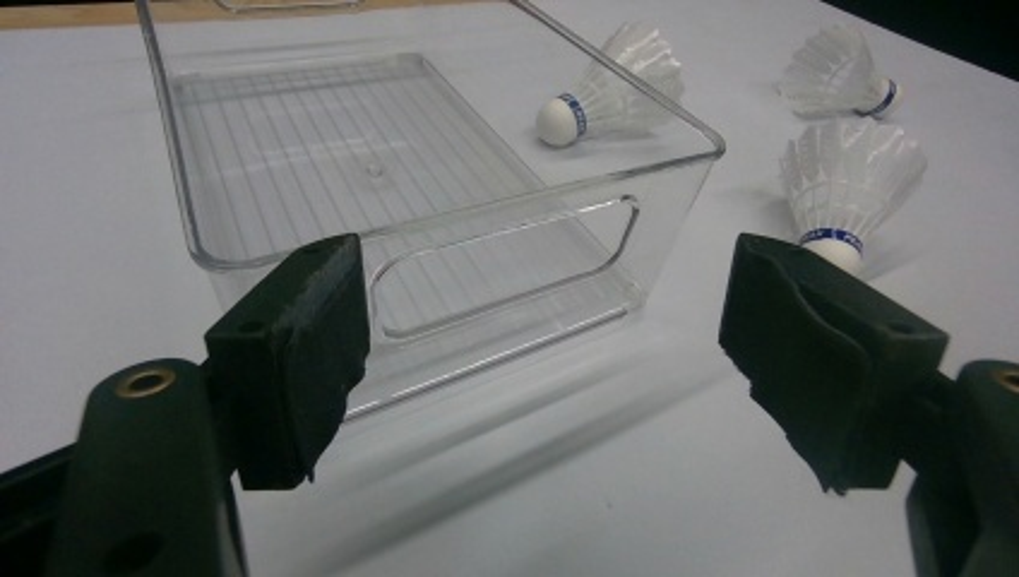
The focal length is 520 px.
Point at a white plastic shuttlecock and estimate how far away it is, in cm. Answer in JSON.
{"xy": [854, 164], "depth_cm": 24.3}
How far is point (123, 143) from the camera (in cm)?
25.3
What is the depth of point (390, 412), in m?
0.174
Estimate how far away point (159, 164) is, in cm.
24.4
